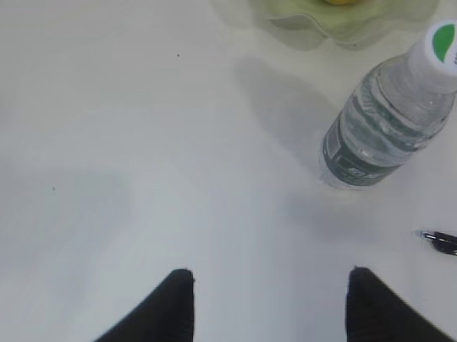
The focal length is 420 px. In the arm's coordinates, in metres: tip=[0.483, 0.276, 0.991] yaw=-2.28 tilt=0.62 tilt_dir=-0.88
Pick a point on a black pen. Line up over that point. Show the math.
Black pen: at (447, 244)
Where the gripper would land: (234, 294)
Offset right in the picture: about 0.176 m
Offset up in the picture: about 0.043 m
Picture right, in the arm's axes = (cos(yaw), sin(yaw)) = (cos(-2.28), sin(-2.28)) = (-0.651, -0.759)
Picture up, in the arm's axes = (-sin(yaw), cos(yaw)) = (0.759, -0.651)
Move = offset right * picture right + offset up * picture up = 0.176 * (-0.651, -0.759) + 0.043 * (0.759, -0.651) = (-0.082, -0.162) m
New position = tip + move = (0.483, 0.276) + (-0.082, -0.162) = (0.401, 0.114) m
Length of the move = sqrt((-0.082)^2 + (-0.162)^2) = 0.182 m
Lined up before moving (within 0.02 m)? 0.182 >= 0.02, so no
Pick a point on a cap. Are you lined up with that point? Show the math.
Cap: at (449, 55)
Where the gripper would land: (234, 294)
Offset right in the picture: about 0.088 m
Offset up in the picture: about 0.110 m
Picture right, in the arm's axes = (cos(yaw), sin(yaw)) = (cos(-2.28), sin(-2.28)) = (-0.651, -0.759)
Picture up, in the arm's axes = (-sin(yaw), cos(yaw)) = (0.759, -0.651)
Move = offset right * picture right + offset up * picture up = 0.088 * (-0.651, -0.759) + 0.110 * (0.759, -0.651) = (0.026, -0.138) m
New position = tip + move = (0.483, 0.276) + (0.026, -0.138) = (0.509, 0.138) m
Length of the move = sqrt(0.026^2 + (-0.138)^2) = 0.140 m
Lined up (within 0.02 m)? 0.140 >= 0.02, so no
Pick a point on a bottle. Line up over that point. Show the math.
Bottle: at (399, 107)
Where the gripper would land: (234, 294)
Offset right in the picture: about 0.082 m
Offset up in the picture: about 0.102 m
Picture right, in the arm's axes = (cos(yaw), sin(yaw)) = (cos(-2.28), sin(-2.28)) = (-0.651, -0.759)
Picture up, in the arm's axes = (-sin(yaw), cos(yaw)) = (0.759, -0.651)
Move = offset right * picture right + offset up * picture up = 0.082 * (-0.651, -0.759) + 0.102 * (0.759, -0.651) = (0.024, -0.129) m
New position = tip + move = (0.483, 0.276) + (0.024, -0.129) = (0.507, 0.147) m
Length of the move = sqrt(0.024^2 + (-0.129)^2) = 0.131 m
Lined up before moving (within 0.02 m)? 0.131 >= 0.02, so no
